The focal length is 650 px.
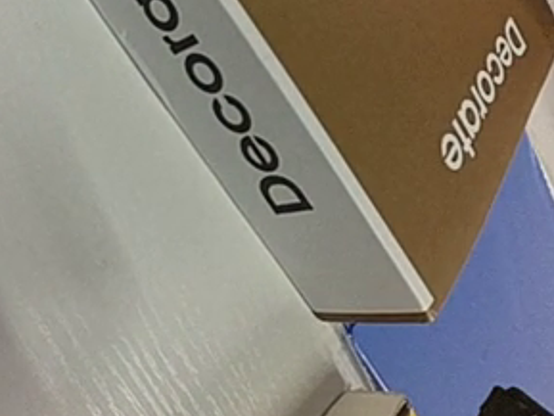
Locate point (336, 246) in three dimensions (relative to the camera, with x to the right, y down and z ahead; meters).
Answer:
(0.015, 0.010, 0.171)

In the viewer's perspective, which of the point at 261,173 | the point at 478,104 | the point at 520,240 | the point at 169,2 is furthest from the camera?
the point at 520,240

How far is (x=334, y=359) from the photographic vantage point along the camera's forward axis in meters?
0.20

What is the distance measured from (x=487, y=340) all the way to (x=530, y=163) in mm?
98

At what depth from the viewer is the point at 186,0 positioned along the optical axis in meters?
0.14

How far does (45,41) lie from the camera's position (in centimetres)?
14.8

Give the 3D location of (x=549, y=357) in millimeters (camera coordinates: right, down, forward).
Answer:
(125, 72, 281)

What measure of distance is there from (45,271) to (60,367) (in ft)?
0.07

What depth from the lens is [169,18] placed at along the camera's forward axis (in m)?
0.15

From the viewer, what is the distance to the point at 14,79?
142 mm

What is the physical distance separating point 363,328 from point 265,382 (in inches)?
1.62

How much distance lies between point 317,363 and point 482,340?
3.23 inches

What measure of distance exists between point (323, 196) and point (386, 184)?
16 millimetres

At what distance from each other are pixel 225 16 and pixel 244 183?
0.05m

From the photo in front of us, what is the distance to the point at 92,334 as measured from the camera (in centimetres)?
15.0

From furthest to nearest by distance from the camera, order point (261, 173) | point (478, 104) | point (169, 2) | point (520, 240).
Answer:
point (520, 240)
point (478, 104)
point (261, 173)
point (169, 2)

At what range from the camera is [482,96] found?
19.8 centimetres

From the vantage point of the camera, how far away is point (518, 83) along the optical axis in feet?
0.71

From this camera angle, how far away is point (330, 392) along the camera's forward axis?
0.20m

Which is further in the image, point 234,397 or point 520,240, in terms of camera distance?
point 520,240

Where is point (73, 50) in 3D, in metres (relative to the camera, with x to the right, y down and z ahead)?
(-0.050, -0.038, 0.153)

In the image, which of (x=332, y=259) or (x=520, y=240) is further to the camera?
(x=520, y=240)

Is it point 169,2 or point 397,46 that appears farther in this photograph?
point 397,46
